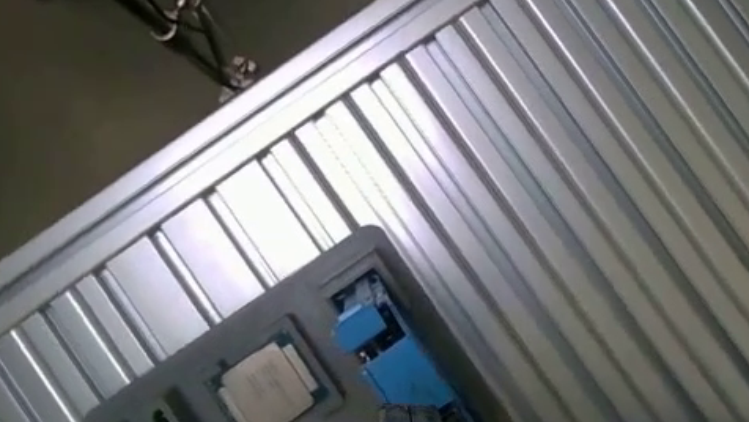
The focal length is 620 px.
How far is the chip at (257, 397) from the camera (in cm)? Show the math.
Actual size ≈ 4.7 cm
Endpoints: (232, 414), (304, 366)
Size in the image = √((304 − 232)² + (414 − 366)²) = 87 px
Distance from the camera = focal length × actual size / size in the image = 620 × 4.7 / 87 = 33.5 cm
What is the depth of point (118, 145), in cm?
123.1
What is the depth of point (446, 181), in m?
0.367
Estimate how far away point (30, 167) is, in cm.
123.3
